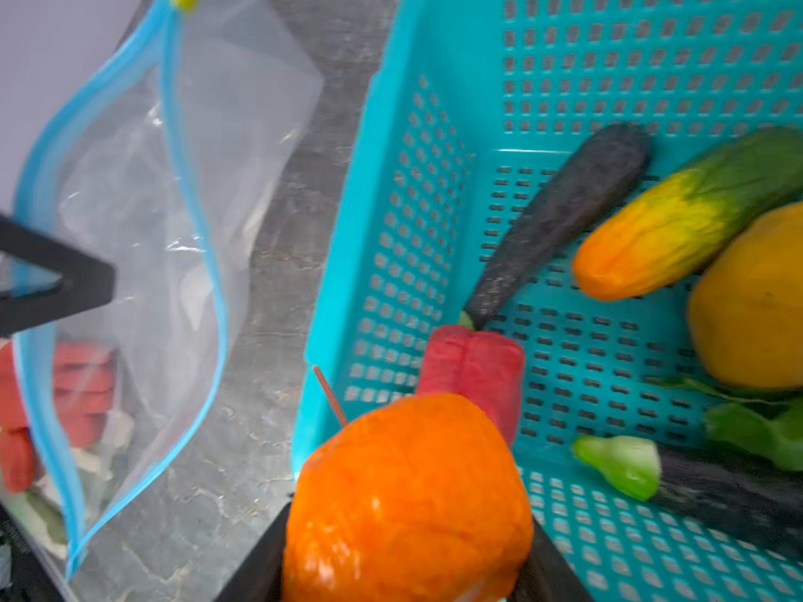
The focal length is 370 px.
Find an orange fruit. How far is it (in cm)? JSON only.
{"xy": [412, 520], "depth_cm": 6.6}
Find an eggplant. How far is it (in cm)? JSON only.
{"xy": [597, 178], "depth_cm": 20.8}
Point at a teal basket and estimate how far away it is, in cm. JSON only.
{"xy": [499, 82], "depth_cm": 22.1}
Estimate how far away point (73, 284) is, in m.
0.137
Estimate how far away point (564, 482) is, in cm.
20.6
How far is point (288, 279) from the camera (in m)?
0.308
